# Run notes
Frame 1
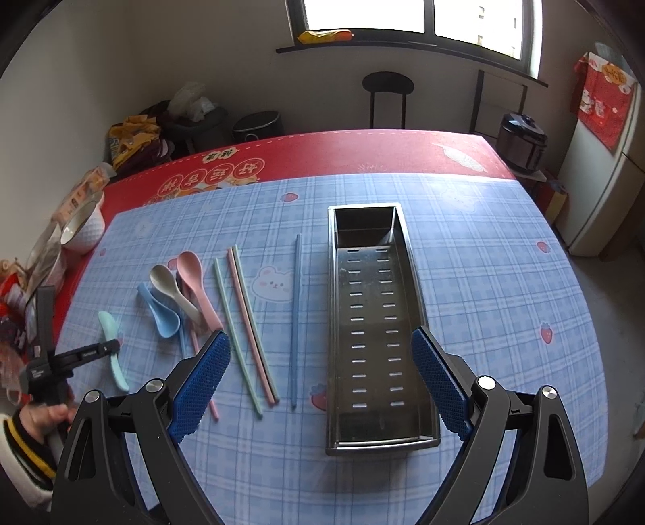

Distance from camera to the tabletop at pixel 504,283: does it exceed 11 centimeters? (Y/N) Y
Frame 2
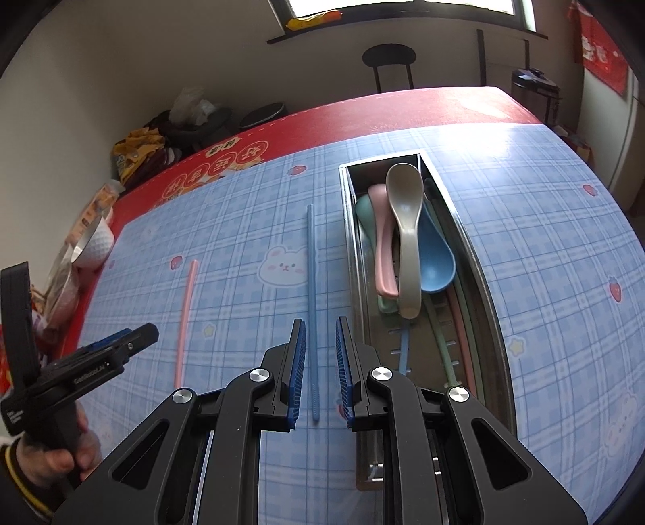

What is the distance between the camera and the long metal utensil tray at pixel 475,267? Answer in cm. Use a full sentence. The estimated depth of the long metal utensil tray at pixel 475,267 from the camera is 14.7 centimeters.
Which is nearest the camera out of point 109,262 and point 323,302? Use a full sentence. Between point 109,262 and point 323,302, the one closer to the camera is point 323,302.
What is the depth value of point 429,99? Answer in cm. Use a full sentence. The depth at point 429,99 is 37.9 centimeters.
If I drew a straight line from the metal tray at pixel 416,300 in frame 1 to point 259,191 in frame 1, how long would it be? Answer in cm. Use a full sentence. The direct distance between the metal tray at pixel 416,300 in frame 1 and point 259,191 in frame 1 works out to 33.2 centimeters.
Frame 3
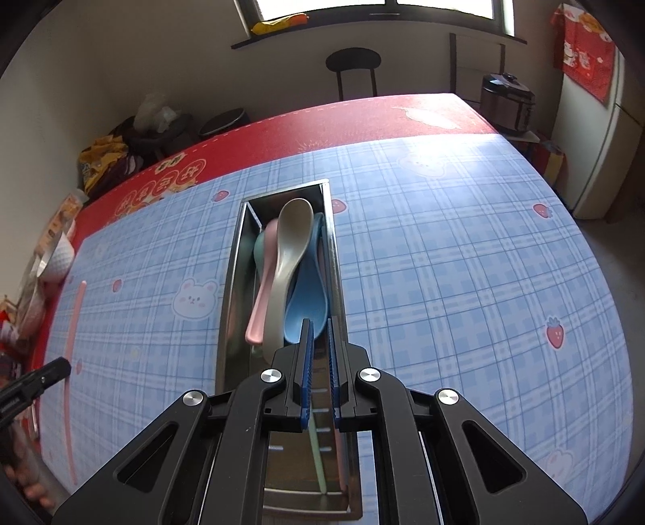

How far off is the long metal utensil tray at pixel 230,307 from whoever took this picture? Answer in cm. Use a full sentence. The z-distance from the camera to the long metal utensil tray at pixel 230,307 is 18.8 centimeters.
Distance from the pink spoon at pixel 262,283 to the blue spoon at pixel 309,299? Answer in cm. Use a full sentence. The Euclidean distance from the blue spoon at pixel 309,299 to the pink spoon at pixel 262,283 measures 4.8 centimeters.
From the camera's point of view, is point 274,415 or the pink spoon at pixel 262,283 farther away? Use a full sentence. As for the pink spoon at pixel 262,283 and point 274,415, the farther away is the pink spoon at pixel 262,283.
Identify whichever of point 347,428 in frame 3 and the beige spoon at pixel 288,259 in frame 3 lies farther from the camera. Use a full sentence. Between the beige spoon at pixel 288,259 in frame 3 and point 347,428 in frame 3, the one that lies farther from the camera is the beige spoon at pixel 288,259 in frame 3.
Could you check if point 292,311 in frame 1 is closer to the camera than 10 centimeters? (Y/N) N
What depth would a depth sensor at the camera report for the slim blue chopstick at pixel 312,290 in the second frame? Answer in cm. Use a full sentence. The slim blue chopstick at pixel 312,290 in the second frame appears at a camera distance of 22.3 centimeters.
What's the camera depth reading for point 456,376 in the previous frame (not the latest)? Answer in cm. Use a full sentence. Point 456,376 in the previous frame (not the latest) is at a depth of 14.8 centimeters.
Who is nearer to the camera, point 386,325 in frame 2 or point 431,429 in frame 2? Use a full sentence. Between point 431,429 in frame 2 and point 386,325 in frame 2, the nearer to the camera turns out to be point 431,429 in frame 2.
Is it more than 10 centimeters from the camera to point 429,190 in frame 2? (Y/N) Y
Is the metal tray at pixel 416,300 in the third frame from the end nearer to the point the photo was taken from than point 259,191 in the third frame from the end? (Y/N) Y
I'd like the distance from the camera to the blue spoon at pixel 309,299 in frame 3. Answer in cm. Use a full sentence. The camera is separated from the blue spoon at pixel 309,299 in frame 3 by 19.8 centimeters.
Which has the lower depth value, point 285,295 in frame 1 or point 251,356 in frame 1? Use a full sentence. Between point 285,295 in frame 1 and point 251,356 in frame 1, the one more in the foreground is point 251,356 in frame 1.
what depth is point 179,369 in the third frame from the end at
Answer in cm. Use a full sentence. Along the camera's viewing axis, point 179,369 in the third frame from the end is 8.0 centimeters out.
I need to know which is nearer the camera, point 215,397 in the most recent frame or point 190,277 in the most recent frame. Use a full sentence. In the depth comparison of point 215,397 in the most recent frame and point 190,277 in the most recent frame, the closer one is point 215,397 in the most recent frame.
